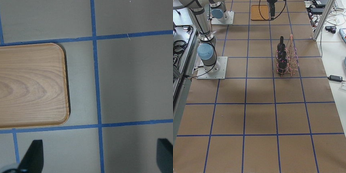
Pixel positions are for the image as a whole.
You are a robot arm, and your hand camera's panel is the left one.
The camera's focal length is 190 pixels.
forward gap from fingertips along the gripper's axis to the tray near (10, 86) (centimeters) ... 34.1
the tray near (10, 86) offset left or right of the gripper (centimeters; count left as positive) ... 20.9
